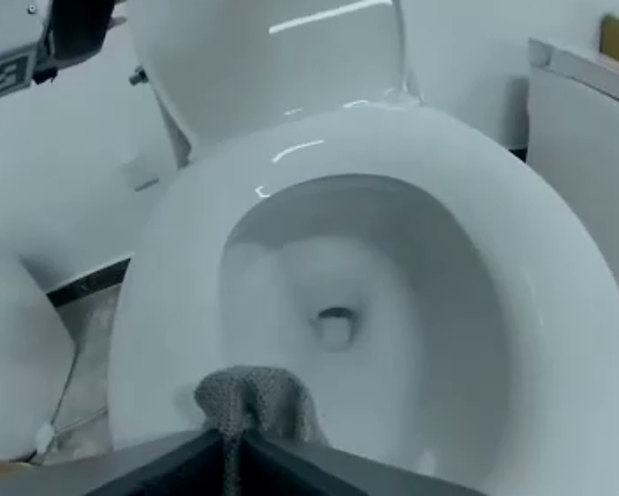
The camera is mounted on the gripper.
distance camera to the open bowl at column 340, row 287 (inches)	17.4
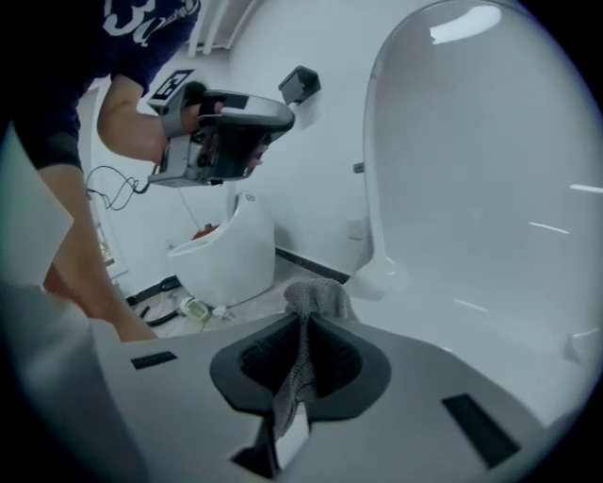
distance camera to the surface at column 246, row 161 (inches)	6.2
